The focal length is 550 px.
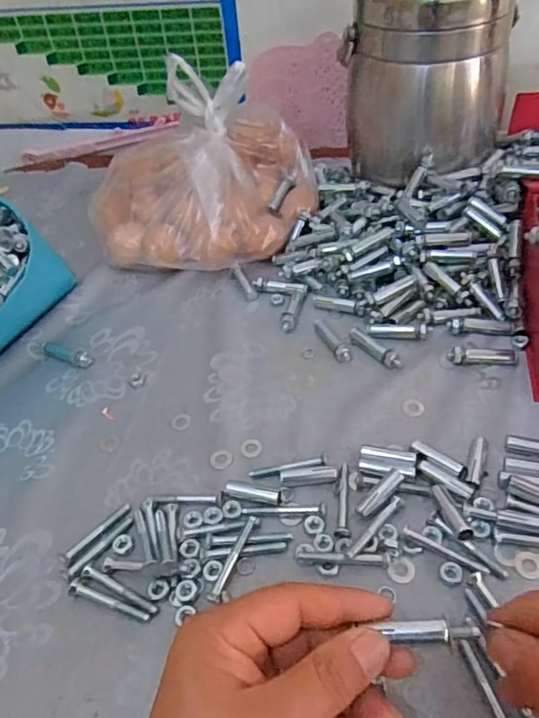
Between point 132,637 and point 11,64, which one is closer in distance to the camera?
point 132,637

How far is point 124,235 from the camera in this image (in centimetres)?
58.3

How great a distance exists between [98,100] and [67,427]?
533mm

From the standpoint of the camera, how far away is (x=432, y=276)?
19.94 inches

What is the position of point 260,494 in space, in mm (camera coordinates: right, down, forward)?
(-6, 94, 385)

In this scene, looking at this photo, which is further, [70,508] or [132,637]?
[70,508]

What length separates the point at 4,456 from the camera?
1.440 feet

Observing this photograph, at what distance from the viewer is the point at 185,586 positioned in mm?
342

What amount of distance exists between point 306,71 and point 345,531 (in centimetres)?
59.8

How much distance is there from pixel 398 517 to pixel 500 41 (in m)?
0.449

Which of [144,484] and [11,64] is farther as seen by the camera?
[11,64]

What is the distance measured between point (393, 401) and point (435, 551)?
126 millimetres

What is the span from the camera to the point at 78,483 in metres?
0.408

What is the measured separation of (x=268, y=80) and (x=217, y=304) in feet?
1.189

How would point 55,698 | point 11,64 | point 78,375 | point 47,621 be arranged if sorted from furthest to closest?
1. point 11,64
2. point 78,375
3. point 47,621
4. point 55,698

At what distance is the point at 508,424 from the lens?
408mm

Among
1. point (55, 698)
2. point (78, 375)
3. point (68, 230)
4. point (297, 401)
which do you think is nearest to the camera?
point (55, 698)

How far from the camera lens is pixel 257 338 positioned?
1.660 feet

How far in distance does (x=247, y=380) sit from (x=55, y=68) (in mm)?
572

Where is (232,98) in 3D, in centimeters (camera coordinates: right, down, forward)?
(-3.6, -25.6, 54.3)

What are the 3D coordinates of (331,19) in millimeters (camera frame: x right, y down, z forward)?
(75, -408, 666)

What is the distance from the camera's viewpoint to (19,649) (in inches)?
12.96

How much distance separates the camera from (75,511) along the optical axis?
1.287 ft
